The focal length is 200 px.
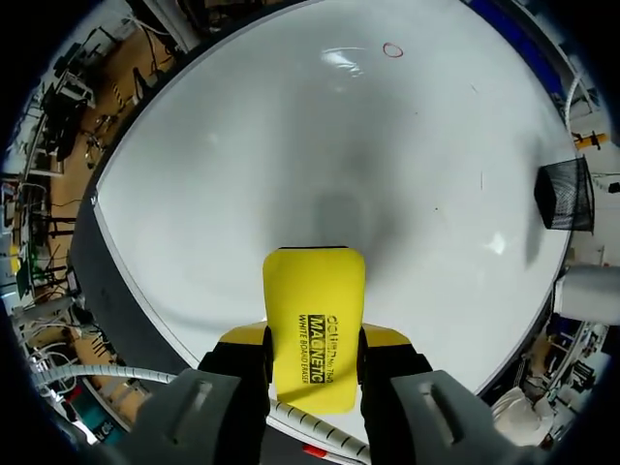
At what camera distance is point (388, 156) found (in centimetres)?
14.6

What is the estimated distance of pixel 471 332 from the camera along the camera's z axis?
0.510 feet

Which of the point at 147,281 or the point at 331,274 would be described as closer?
the point at 331,274

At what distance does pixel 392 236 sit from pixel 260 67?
199mm

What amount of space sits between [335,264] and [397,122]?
0.14m

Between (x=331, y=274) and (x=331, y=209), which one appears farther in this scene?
(x=331, y=209)

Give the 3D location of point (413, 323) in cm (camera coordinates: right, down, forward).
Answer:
(8.6, 7.5, 15.4)

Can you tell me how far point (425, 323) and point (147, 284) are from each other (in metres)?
0.27

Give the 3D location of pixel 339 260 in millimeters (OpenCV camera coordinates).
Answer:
(11, 10, 87)

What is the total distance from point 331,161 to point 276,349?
13.0cm

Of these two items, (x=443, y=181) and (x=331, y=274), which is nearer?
(x=331, y=274)

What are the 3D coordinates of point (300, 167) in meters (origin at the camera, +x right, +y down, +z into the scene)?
(-0.011, -0.052, 0.147)

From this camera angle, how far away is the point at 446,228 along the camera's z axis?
149 mm

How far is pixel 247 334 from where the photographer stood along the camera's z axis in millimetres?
80

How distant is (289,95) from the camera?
5.63 inches

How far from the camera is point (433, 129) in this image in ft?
0.47

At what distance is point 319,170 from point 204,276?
4.94 inches

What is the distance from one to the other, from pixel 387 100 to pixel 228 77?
153mm

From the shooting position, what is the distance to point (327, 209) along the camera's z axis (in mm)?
148

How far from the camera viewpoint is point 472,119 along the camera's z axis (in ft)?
0.47

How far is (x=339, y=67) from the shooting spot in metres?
0.14
